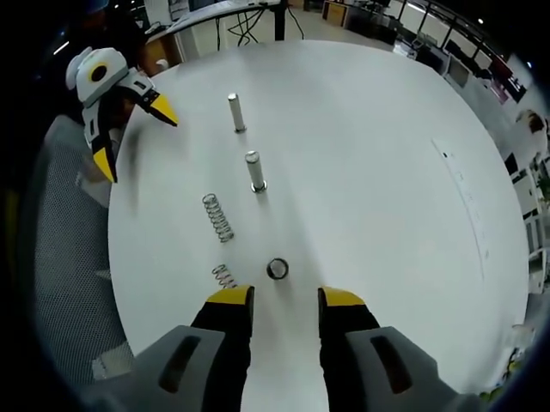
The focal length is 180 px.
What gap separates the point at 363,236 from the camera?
18.0cm

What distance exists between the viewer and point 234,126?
0.23 m

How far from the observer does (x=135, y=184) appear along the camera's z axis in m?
0.20

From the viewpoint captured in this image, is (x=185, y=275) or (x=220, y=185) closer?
(x=185, y=275)

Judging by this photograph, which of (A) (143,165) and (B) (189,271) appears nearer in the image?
(B) (189,271)

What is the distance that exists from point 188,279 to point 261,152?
0.17 metres

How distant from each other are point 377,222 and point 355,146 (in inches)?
4.18

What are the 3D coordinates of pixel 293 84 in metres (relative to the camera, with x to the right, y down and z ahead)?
(0.021, -0.221, 0.267)

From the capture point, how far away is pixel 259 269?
16.8 centimetres

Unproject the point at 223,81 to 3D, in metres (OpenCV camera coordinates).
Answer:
(-0.113, -0.248, 0.274)

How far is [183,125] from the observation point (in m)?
0.23

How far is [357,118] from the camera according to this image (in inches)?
9.51

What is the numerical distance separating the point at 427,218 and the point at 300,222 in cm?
17.8

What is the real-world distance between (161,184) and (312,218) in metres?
0.19

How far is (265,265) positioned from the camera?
0.555 feet

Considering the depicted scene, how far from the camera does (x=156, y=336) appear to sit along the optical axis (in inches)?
5.26

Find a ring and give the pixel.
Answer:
[277,269]

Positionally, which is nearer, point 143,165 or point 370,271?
point 370,271
